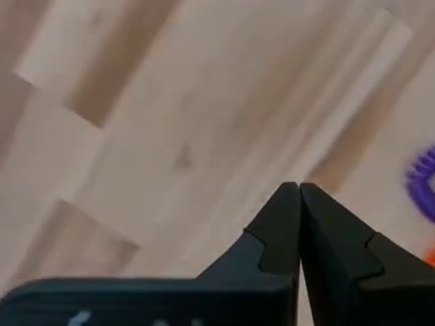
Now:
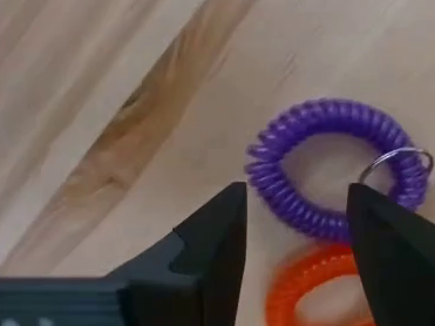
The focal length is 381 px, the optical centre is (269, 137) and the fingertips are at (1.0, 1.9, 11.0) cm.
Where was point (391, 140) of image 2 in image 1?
out of view
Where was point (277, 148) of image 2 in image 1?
[426, 172]
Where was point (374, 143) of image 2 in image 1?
out of view
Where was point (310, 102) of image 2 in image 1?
out of view
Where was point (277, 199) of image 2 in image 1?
[427, 206]
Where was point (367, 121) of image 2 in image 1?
out of view
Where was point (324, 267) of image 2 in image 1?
out of view
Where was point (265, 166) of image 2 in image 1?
[418, 184]
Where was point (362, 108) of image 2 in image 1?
out of view
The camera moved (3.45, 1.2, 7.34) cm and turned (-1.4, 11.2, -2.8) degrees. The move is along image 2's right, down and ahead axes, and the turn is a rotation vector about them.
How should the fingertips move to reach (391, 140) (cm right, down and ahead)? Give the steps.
In image 1: out of view, so can't triangulate
Depth: about 11.5 cm
Right of the camera = (x - centre x) * depth / focal length = (391 - 269) * 11.5 / 381 = 3.7 cm
Down from the camera = (y - centre y) * depth / focal length = (140 - 137) * 11.5 / 381 = 0.1 cm
From the fingertips = (right, down, depth) - fingertips = (3.7, 0.1, 11.5) - (1.0, 1.9, 11.0) = (2.7, -1.8, 0.5) cm
Would closing now pinch that exact spot? maybe
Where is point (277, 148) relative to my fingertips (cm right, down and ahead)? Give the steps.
In image 1: (426, 172)
Lens distortion: small
With the camera's turn undone = (426, 172) rotated by (1.4, -11.2, 2.8) degrees = (343, 166)
Parallax in x = 343 - 277 = 66 px
Pixels from centre = 343 - 269 = 74 px
Depth = (focal length * move right - pixels from centre * move ahead) / parallax = (381 * 3.45 - 74 * 7.34) / 66 = (1314.45 - 543.16) / 66 = 771.29 / 66 = 11.7 cm
Right of the camera = (x - centre x) * depth / focal length = (277 - 269) * 11.7 / 381 = 0.2 cm
Down from the camera = (y - centre y) * depth / focal length = (148 - 137) * 11.7 / 381 = 0.3 cm
From the fingertips = (right, down, depth) - fingertips = (0.2, 0.3, 11.7) - (1.0, 1.9, 11.0) = (-0.8, -1.6, 0.7) cm
Would closing now pinch that exact spot? maybe
